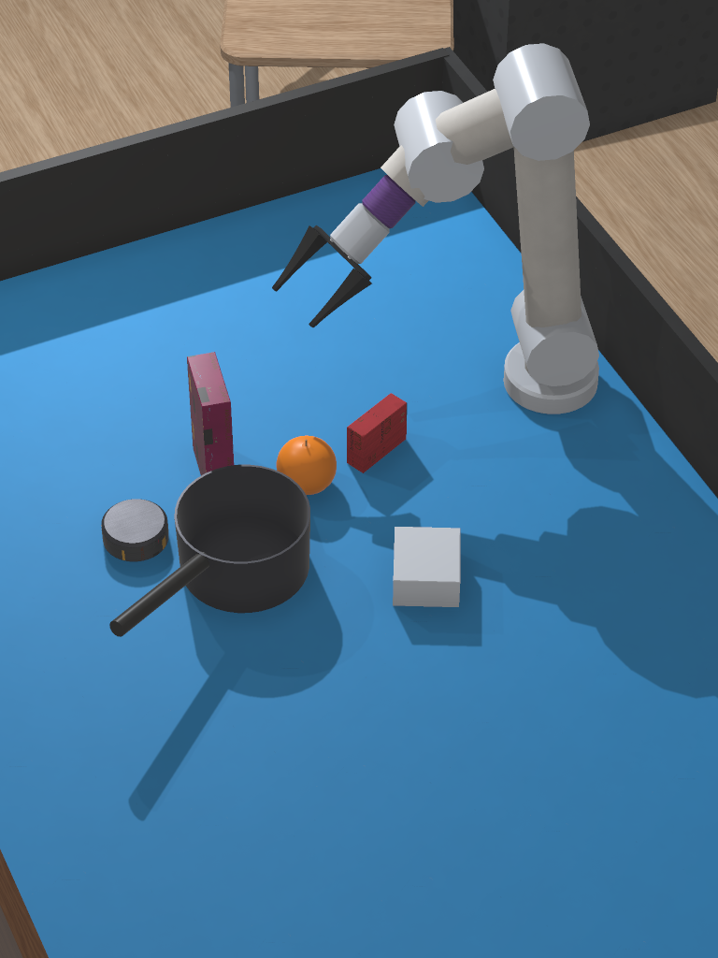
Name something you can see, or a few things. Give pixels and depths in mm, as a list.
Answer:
- can (135, 529): 2998 mm

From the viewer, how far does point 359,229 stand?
303.2 cm

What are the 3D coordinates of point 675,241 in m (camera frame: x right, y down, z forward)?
(0.637, -0.477, 4.741)

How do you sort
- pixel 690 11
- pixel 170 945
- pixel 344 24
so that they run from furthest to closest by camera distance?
pixel 690 11 > pixel 344 24 > pixel 170 945

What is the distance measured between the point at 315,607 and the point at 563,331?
1.650ft

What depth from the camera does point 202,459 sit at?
3062 millimetres

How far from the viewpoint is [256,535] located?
119.43 inches

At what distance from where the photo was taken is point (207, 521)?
9.964ft

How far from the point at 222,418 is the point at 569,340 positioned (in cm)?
48.1

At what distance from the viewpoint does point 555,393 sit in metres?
3.175

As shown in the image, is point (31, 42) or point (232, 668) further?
point (31, 42)

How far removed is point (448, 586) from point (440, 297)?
1.923ft

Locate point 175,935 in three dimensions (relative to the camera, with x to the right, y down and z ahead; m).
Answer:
(-0.204, 0.507, 2.618)

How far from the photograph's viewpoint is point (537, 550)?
3.022m

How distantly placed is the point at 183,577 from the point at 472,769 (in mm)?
419

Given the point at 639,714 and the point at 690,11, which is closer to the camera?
the point at 639,714

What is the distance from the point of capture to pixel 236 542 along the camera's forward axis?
302.6 centimetres

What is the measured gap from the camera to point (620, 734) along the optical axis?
281.5 centimetres
